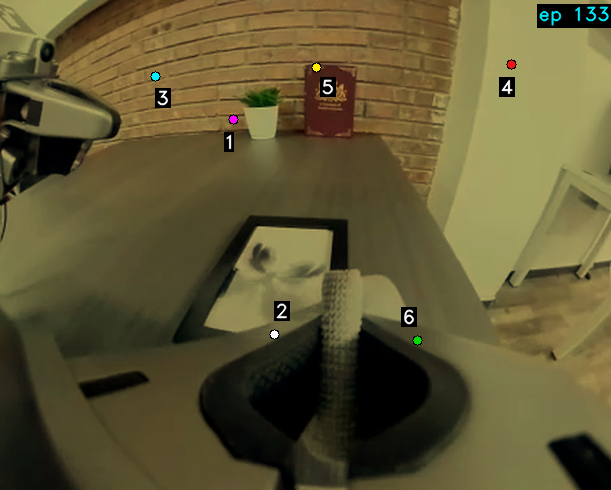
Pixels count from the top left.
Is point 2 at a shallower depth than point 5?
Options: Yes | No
Yes
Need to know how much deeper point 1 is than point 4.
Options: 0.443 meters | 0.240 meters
0.443 meters
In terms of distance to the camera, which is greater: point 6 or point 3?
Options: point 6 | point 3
point 3
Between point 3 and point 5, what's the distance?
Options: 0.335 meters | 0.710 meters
0.710 meters
